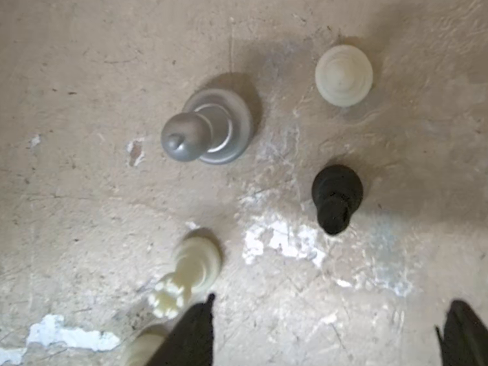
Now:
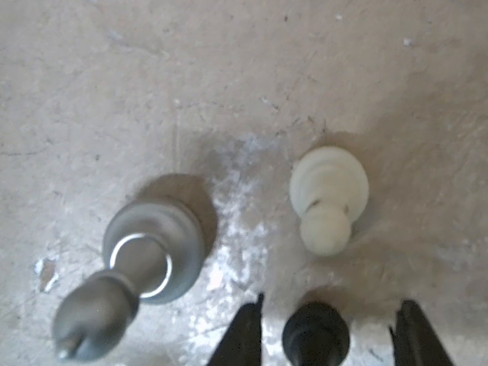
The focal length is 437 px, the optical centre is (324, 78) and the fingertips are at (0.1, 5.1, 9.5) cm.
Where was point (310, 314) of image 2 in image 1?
[333, 169]
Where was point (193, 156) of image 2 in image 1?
[243, 59]
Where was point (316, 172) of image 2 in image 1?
[335, 61]
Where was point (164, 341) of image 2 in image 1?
[222, 202]
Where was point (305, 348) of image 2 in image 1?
[331, 185]
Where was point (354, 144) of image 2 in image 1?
[362, 45]
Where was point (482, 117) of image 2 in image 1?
[456, 21]
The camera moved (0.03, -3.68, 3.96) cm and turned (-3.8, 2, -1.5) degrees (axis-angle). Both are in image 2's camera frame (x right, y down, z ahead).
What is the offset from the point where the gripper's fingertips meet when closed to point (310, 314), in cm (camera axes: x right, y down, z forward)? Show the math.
Match in image 1: (333, 169)
Lens distortion: small
With the camera's turn undone = (333, 169) rotated by (3.8, -2, 1.5) degrees = (316, 139)
Parallax in y = 139 - 314 = -175 px
Pixels from centre = 139 - 78 = 61 px
Depth = (focal length * move down - pixels from centre * move ahead) / parallax = (437 * (-3.68) - 61 * 3.96) / (-175) = (-1608.16 - 241.56) / (-175) = -1849.72 / (-175) = 10.6 cm
Right of the camera: about -0.4 cm
Down from the camera: about 5.3 cm
Offset = (right, down, depth) - fingertips = (-0.4, 5.3, 10.6) - (0.1, 5.1, 9.5) = (-0.5, 0.2, 1.1) cm
Would closing now pinch that exact spot? maybe
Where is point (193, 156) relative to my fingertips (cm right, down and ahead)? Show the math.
Match in image 1: (243, 59)
Lens distortion: small
With the camera's turn undone = (243, 59) rotated by (3.8, -2, 1.5) degrees = (228, 27)
Parallax in y = 27 - 156 = -129 px
Pixels from centre = 27 - 78 = -51 px
Depth = (focal length * move down - pixels from centre * move ahead) / parallax = (437 * (-3.68) - (-51) * 3.96) / (-129) = (-1608.16 - (-201.96)) / (-129) = -1406.2 / (-129) = 10.9 cm
Right of the camera = (x - centre x) * depth / focal length = (193 - 324) * 10.9 / 437 = -3.3 cm
Down from the camera = (y - centre y) * depth / focal length = (156 - 78) * 10.9 / 437 = 1.9 cm
Offset = (right, down, depth) - fingertips = (-3.3, 1.9, 10.9) - (0.1, 5.1, 9.5) = (-3.4, -3.2, 1.4) cm
Would closing now pinch that exact spot? no
